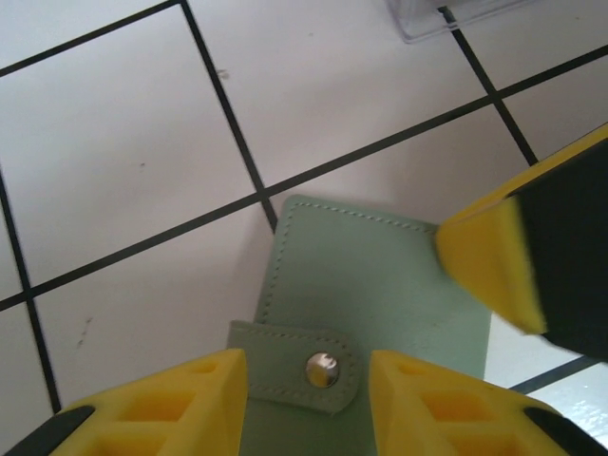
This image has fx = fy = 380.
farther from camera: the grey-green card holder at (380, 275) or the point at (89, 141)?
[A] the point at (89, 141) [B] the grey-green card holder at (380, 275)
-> [A] the point at (89, 141)
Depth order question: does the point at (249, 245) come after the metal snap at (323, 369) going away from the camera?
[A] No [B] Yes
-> [B] Yes
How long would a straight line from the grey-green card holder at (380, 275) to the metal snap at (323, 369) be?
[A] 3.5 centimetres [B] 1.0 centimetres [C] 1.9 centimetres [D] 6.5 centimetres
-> [A] 3.5 centimetres
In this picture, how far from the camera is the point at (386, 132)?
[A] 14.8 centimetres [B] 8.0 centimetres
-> [A] 14.8 centimetres
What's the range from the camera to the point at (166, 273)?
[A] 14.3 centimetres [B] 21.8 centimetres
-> [A] 14.3 centimetres
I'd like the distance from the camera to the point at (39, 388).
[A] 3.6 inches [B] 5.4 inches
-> [B] 5.4 inches
